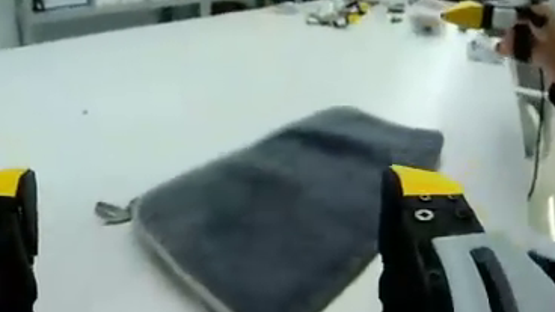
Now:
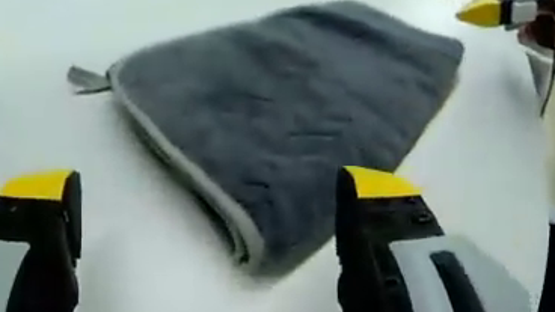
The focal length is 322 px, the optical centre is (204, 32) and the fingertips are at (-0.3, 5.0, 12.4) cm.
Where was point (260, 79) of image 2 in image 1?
[252, 207]
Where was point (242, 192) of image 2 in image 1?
[237, 302]
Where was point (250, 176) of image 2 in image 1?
[243, 290]
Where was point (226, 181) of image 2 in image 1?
[226, 295]
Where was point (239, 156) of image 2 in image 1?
[235, 274]
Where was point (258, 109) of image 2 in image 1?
[251, 234]
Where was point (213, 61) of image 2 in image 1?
[214, 195]
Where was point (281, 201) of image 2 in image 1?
[266, 308]
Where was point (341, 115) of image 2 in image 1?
[321, 232]
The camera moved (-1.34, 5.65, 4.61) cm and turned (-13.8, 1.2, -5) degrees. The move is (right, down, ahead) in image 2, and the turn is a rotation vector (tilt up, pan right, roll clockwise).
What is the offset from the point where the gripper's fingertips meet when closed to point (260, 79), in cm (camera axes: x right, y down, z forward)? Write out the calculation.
In image 1: (252, 207)
Lens distortion: too large to triangulate
Depth by eye: about 21.7 cm
Right of the camera = (x - centre x) * depth / focal length = (260 - 204) * 21.7 / 322 = 3.8 cm
Down from the camera = (y - centre y) * depth / focal length = (79 - 32) * 21.7 / 322 = 3.2 cm
From the fingertips = (right, down, depth) - fingertips = (3.8, 3.2, 21.7) - (-0.3, 5.0, 12.4) = (4.1, -1.8, 9.3) cm
Between the fingers? no
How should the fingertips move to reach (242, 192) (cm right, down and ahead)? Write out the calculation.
In image 1: (237, 302)
Lens distortion: noticeable, but triangulation still works here
Without the rotation = (237, 302) rotated by (13.8, -1.2, 5) degrees = (209, 191)
Disparity in x = 209 - 242 = -33 px
Pixels from centre = 209 - 204 = 5 px
Depth = (focal length * move right - pixels from centre * move ahead) / disparity = (322 * (-1.34) - 5 * 4.61) / (-33) = (-431.48 - 23.05) / (-33) = -454.53 / (-33) = 13.8 cm
Right of the camera: about 1.8 cm
Down from the camera: about 7.5 cm
From the fingertips = (right, down, depth) - fingertips = (1.8, 7.5, 13.8) - (-0.3, 5.0, 12.4) = (2.1, 2.5, 1.4) cm
Between the fingers? no
